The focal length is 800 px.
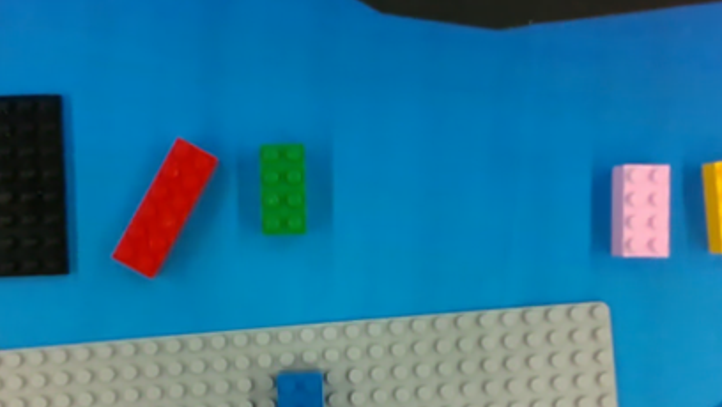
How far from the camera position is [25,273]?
27.6 centimetres

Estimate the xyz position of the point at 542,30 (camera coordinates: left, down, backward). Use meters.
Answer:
(-0.065, -0.062, -0.297)

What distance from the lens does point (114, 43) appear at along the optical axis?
286 millimetres

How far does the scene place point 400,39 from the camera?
293 mm

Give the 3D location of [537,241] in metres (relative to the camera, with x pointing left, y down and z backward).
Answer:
(-0.063, 0.014, -0.292)

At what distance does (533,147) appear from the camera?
0.294 m

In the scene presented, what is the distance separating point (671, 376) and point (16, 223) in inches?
9.44

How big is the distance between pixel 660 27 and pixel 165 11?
0.586ft

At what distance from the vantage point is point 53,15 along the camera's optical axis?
0.285 m

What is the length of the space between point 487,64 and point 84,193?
0.501ft

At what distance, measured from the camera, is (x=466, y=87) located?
11.56 inches

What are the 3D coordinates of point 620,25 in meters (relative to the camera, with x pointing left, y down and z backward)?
(-0.093, -0.064, -0.299)

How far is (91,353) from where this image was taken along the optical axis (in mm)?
279

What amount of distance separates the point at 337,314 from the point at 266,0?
0.116m

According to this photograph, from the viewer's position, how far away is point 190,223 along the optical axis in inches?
11.18

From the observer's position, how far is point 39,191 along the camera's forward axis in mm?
278

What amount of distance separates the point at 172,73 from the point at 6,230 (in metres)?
0.081

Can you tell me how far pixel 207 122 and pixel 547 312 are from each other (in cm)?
14.0
